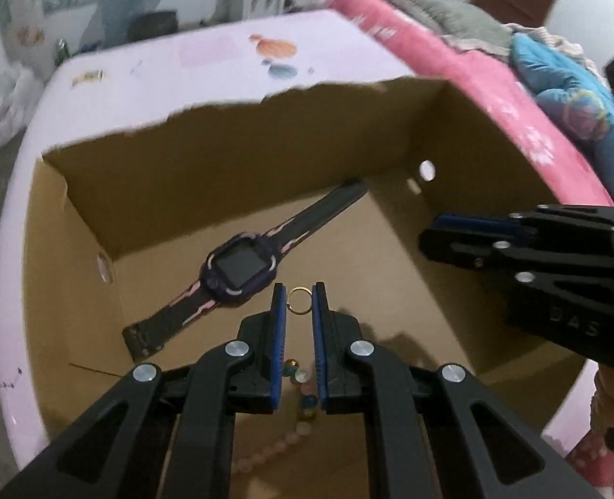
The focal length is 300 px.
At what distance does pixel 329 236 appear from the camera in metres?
0.240

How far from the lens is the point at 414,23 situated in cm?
44.9

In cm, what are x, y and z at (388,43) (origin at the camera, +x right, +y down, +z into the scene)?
(14.9, -36.0, 42.0)

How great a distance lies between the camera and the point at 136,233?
190 mm

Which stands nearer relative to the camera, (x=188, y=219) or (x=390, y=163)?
(x=188, y=219)

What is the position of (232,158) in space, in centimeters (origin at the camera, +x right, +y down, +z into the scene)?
(-4.7, -5.7, 17.7)

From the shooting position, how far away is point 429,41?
40.7 cm

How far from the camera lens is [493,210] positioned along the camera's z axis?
0.681 feet

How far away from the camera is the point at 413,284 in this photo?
232mm

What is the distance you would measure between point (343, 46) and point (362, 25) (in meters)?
0.126

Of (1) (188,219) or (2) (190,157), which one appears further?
(1) (188,219)

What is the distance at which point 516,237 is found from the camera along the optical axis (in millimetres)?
118

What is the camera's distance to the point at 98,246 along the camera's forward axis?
0.174m

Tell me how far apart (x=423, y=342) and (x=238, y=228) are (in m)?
0.170

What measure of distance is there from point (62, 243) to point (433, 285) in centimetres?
26.3

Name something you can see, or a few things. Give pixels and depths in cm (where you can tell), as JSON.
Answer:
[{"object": "open cardboard box", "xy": [249, 139], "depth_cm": 17.0}, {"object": "purple smartwatch", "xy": [242, 272], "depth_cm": 20.0}, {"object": "small gold ring", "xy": [298, 300]}, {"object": "pale pink table", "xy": [220, 52], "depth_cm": 36.0}]

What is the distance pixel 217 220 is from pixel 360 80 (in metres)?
0.286
